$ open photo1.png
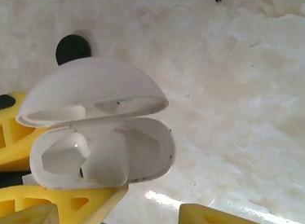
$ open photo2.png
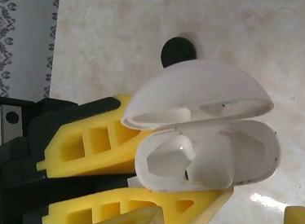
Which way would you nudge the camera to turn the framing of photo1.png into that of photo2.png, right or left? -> Left
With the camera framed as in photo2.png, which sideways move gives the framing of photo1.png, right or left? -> Right
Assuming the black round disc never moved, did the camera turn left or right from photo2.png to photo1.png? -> Right
